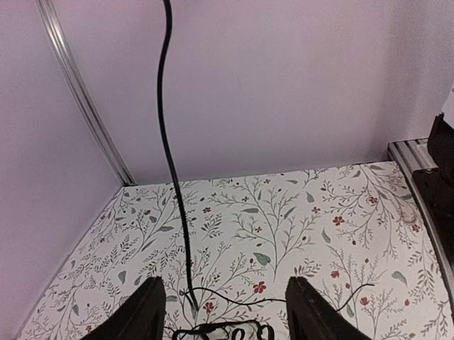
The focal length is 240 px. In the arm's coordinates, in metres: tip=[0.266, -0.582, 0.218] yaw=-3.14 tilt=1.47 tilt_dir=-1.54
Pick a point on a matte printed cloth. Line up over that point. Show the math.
Matte printed cloth: pixel (344, 228)
Where the gripper would land: below the image
Error right in the image ≈ 0.131 m
Error up in the image ≈ 0.183 m
Image right, in the arm's axes = (cos(yaw), sin(yaw)) = (cos(-3.14), sin(-3.14)) = (-1.000, -0.002)
Image up, in the arm's axes = (-sin(yaw), cos(yaw)) = (0.002, -1.000)
Move = error right × image right + error up × image up = 0.131 × (-1.000, -0.002) + 0.183 × (0.002, -1.000) = (-0.131, -0.183) m
New position = tip + move = (0.266, -0.582) + (-0.131, -0.183) = (0.135, -0.765) m
Length of the move = √((-0.131)² + (-0.183)²) = 0.225 m
Already lined up (within 0.02 m)? 0.225 ≥ 0.02, so no
